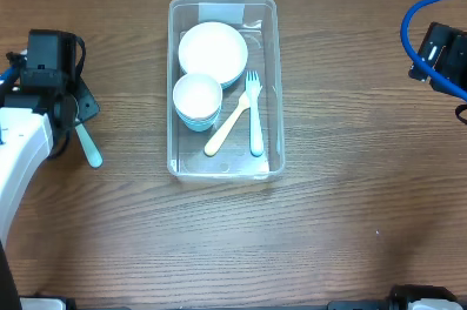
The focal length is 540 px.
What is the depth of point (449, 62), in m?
0.584
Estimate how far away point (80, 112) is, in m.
0.777
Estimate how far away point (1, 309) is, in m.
0.437
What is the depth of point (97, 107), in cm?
78.1
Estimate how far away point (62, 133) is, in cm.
77.3
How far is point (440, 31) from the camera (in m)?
0.593
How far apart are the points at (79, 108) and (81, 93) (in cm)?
2.2
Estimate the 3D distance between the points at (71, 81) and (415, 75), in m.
0.464
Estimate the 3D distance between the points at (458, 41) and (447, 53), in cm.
1.6
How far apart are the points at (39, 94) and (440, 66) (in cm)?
44.1
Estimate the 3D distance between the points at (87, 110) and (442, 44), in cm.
47.8
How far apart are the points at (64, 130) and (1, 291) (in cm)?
36.0
